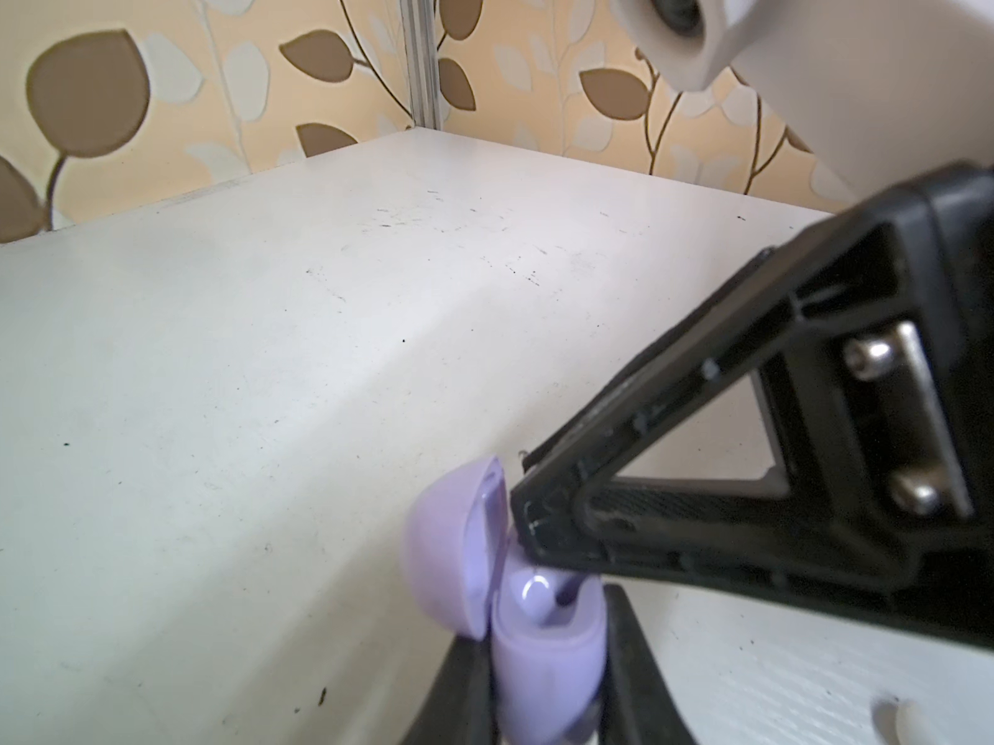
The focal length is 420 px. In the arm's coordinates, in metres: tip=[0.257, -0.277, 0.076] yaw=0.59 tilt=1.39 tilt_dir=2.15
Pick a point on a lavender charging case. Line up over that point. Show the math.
Lavender charging case: pixel (478, 588)
Spot straight below the gripper: (550, 606)
Offset right in the picture ≈ -0.015 m
Offset up in the picture ≈ -0.004 m
Picture right, in the arm's axes = (cos(yaw), sin(yaw)) = (cos(0.59), sin(0.59)) = (0.831, 0.556)
Picture up, in the arm's axes = (-sin(yaw), cos(yaw)) = (-0.556, 0.831)
Move = offset right · picture right + offset up · picture up = -0.015 · (0.831, 0.556) + (-0.004) · (-0.556, 0.831) = (-0.010, -0.012) m
New position = tip + move = (0.257, -0.277) + (-0.010, -0.012) = (0.247, -0.289) m
Length of the move = √((-0.010)² + (-0.012)²) = 0.016 m
Lined up before moving (within 0.02 m)? 0.016 < 0.02, so yes
